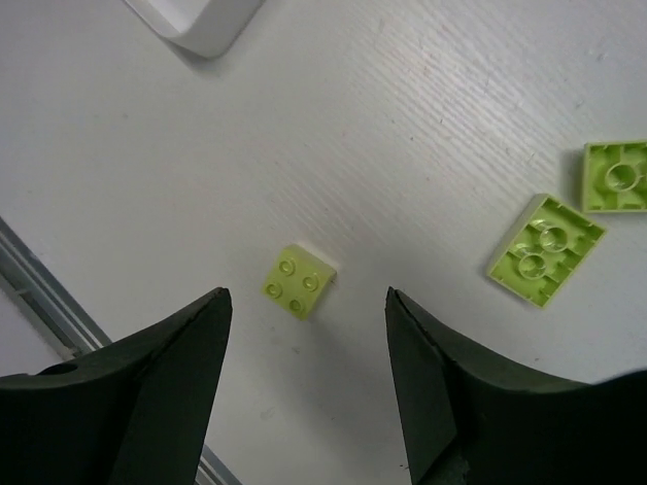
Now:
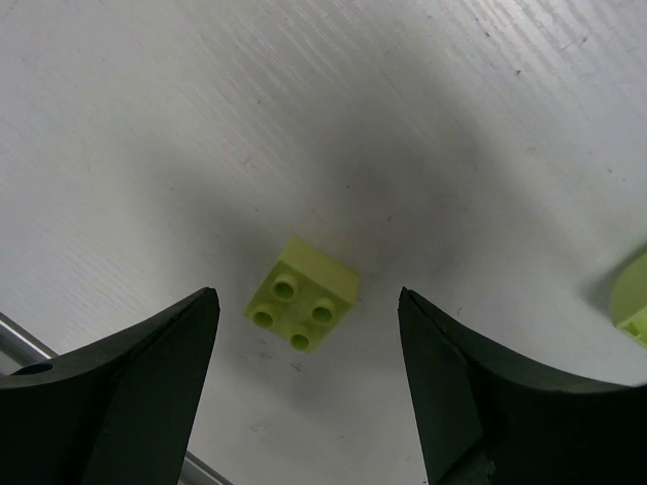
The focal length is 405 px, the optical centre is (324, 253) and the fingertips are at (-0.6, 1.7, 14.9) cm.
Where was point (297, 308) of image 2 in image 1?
[293, 282]
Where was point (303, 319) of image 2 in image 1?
[297, 292]
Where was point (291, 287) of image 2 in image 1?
[290, 265]
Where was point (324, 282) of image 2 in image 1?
[310, 265]
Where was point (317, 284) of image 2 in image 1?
[306, 265]
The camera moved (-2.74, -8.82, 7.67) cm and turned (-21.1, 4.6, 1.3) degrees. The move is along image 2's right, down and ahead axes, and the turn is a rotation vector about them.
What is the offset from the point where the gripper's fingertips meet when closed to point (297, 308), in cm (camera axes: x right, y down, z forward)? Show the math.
Same point in image 1: (293, 282)
Lens distortion: small
With the camera's turn undone = (293, 282) rotated by (21.1, -4.6, -1.3) degrees = (257, 130)
Shift in y = 130 - 308 = -178 px
Pixels from centre = 130 - 253 = -123 px
Depth = (focal length × move down - pixels from centre × move ahead) / shift = (405 × (-8.82) - (-123) × 7.67) / (-178) = (-3572.1 - (-943.41)) / (-178) = -2628.69 / (-178) = 14.8 cm
Right of the camera = (x - centre x) × depth / focal length = (297 - 324) × 14.8 / 405 = -1.0 cm
Down from the camera = (y - centre y) × depth / focal length = (308 - 253) × 14.8 / 405 = 2.0 cm
From the fingertips = (right, down, depth) - fingertips = (-1.0, 2.0, 14.8) - (-0.6, 1.7, 14.9) = (-0.4, 0.3, -0.1) cm
Is that point where the fingertips would close? yes
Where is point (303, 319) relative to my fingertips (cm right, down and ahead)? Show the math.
Same point in image 1: (297, 292)
Lens distortion: small
With the camera's turn undone = (297, 292) rotated by (21.1, -4.6, -1.3) degrees = (261, 141)
Shift in y = 141 - 319 = -178 px
Pixels from centre = 141 - 253 = -112 px
Depth = (focal length × move down - pixels from centre × move ahead) / shift = (405 × (-8.82) - (-112) × 7.67) / (-178) = (-3572.1 - (-859.04)) / (-178) = -2713.06 / (-178) = 15.2 cm
Right of the camera = (x - centre x) × depth / focal length = (303 - 324) × 15.2 / 405 = -0.8 cm
Down from the camera = (y - centre y) × depth / focal length = (319 - 253) × 15.2 / 405 = 2.5 cm
From the fingertips = (right, down, depth) - fingertips = (-0.8, 2.5, 15.2) - (-0.6, 1.7, 14.9) = (-0.2, 0.8, 0.3) cm
Is that point where the fingertips would close? yes
